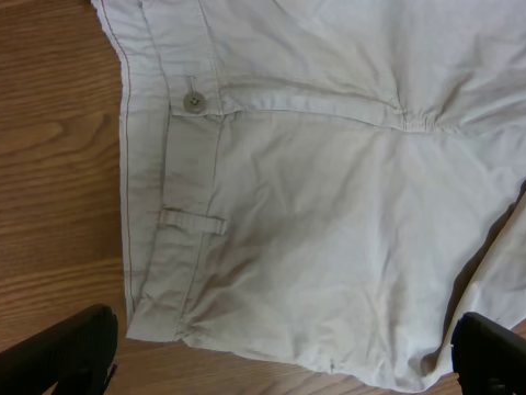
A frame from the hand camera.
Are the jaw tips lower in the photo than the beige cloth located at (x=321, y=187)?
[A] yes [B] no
[A] yes
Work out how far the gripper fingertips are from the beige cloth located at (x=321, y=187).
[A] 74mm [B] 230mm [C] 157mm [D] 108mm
[B] 230mm
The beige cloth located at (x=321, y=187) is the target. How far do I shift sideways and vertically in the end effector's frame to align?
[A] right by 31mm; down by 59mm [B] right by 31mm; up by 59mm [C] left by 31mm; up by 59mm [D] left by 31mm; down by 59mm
[A] right by 31mm; down by 59mm
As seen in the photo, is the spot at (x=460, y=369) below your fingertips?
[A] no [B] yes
[B] yes
